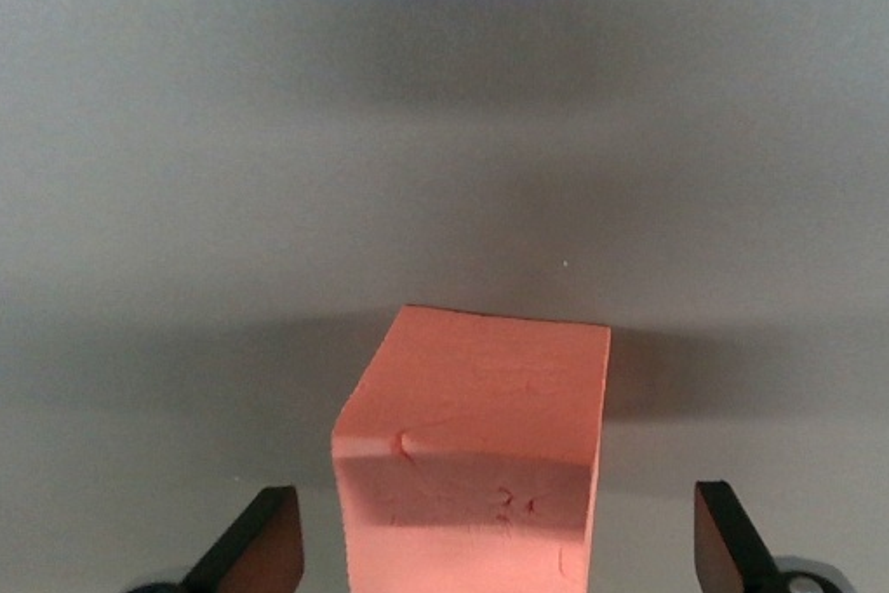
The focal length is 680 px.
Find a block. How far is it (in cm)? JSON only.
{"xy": [465, 435], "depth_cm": 15.1}
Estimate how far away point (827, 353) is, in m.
0.18
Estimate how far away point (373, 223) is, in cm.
18.1
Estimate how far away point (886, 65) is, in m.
0.15
